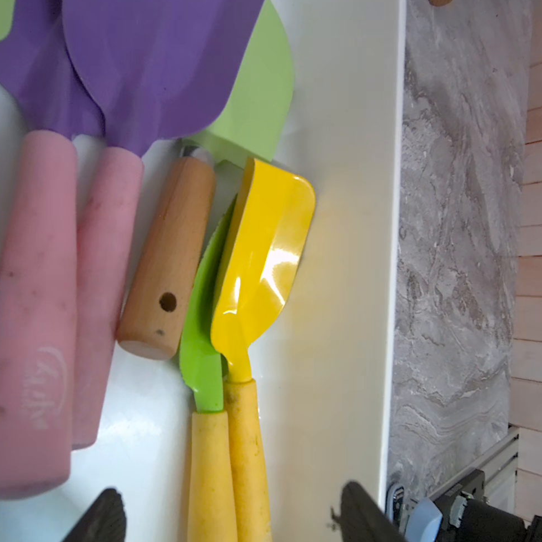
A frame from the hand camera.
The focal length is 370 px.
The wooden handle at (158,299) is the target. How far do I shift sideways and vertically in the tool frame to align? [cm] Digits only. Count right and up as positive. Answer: -2.7, 2.2
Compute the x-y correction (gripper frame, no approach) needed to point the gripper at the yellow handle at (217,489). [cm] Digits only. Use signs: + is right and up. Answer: -0.7, -6.3
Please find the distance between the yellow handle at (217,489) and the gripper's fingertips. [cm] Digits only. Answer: 8.1
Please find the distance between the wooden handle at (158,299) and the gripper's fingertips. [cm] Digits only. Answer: 6.9
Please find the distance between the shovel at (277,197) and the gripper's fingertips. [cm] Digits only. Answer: 12.7
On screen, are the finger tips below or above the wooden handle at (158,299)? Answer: below
